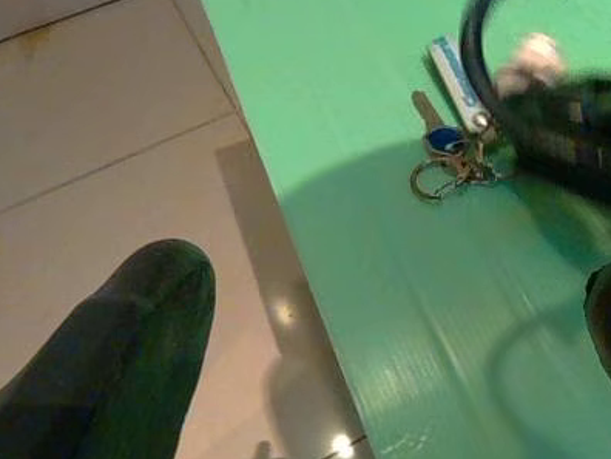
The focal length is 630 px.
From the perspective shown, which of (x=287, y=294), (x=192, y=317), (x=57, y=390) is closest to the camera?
(x=57, y=390)

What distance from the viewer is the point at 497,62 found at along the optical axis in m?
0.299

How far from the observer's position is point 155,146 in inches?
36.81

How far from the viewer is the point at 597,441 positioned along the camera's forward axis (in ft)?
0.669

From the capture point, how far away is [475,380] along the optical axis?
22.2cm

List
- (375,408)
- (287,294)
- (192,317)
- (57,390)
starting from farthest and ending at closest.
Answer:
(287,294) > (375,408) > (192,317) > (57,390)

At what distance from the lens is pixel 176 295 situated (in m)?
0.085

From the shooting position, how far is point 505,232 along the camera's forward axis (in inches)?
9.85

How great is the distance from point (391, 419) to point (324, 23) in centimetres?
20.9

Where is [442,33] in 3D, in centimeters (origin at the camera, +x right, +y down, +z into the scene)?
(7.0, -10.0, 31.5)

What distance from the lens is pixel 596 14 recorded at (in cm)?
30.5

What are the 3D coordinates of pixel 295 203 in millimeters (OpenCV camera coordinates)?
(-4, -11, 274)

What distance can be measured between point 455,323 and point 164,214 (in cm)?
70.4

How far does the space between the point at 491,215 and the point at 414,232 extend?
0.033 m

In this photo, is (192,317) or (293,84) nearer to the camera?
(192,317)

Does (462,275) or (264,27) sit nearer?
(462,275)

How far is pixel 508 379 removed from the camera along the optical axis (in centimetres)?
22.0

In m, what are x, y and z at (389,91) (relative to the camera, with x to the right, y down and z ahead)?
(0.041, -0.066, 0.299)

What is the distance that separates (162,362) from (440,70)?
250mm

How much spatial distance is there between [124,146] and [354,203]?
0.739 metres

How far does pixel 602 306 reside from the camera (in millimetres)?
94

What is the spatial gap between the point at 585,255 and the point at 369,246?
8.6 centimetres

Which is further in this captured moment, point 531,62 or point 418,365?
point 531,62
